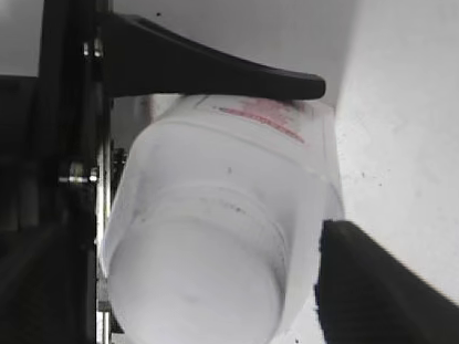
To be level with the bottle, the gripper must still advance 7 mm.
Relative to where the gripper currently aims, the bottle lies 8 mm right and 14 mm up.
